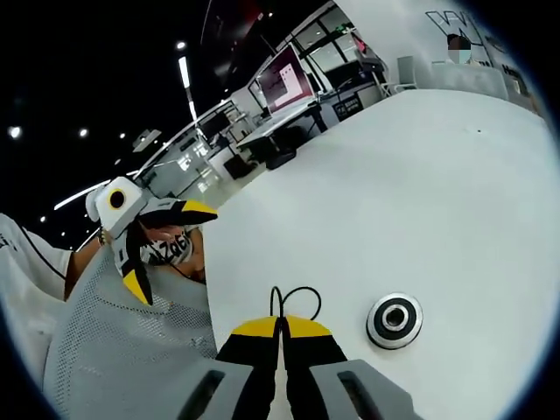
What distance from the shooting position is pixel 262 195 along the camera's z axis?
0.412m

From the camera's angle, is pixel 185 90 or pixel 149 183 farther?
pixel 149 183

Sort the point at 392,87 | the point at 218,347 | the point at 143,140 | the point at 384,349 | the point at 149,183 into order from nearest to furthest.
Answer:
the point at 384,349 < the point at 218,347 < the point at 392,87 < the point at 143,140 < the point at 149,183

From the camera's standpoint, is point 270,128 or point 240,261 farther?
point 270,128

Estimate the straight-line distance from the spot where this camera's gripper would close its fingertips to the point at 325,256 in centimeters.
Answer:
8.8

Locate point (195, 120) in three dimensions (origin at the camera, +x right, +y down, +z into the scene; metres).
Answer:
(-2.173, -2.591, 3.776)

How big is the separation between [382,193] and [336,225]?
79 mm

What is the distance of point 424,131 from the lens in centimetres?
26.9

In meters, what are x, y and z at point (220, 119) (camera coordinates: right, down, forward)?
(-1.110, -1.864, 2.821)

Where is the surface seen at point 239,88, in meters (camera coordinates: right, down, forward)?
(-1.108, -3.505, 3.807)

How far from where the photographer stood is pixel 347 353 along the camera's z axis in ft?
0.365

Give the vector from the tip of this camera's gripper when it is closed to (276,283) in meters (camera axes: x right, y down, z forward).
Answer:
(-0.010, 0.007, 0.080)

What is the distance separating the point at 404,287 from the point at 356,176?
20.3 cm

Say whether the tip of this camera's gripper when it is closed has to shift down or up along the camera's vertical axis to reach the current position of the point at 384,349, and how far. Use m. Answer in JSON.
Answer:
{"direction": "down", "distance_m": 0.033}

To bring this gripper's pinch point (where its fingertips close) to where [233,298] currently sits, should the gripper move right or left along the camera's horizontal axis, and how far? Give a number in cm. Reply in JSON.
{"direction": "left", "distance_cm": 6.7}

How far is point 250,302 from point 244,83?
5.144 meters

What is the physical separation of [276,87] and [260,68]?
4.222 metres

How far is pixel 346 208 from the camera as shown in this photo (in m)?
0.238

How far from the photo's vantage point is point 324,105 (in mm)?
1485

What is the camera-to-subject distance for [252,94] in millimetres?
3936

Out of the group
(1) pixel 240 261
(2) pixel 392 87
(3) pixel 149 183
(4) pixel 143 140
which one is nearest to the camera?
(1) pixel 240 261

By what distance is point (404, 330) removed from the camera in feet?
0.287

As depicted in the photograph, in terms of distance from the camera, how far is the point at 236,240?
325 millimetres

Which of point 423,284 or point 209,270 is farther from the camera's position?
point 209,270

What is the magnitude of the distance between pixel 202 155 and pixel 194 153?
219 millimetres

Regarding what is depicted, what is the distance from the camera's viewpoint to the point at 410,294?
0.117 meters

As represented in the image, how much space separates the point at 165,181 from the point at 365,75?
476.4cm
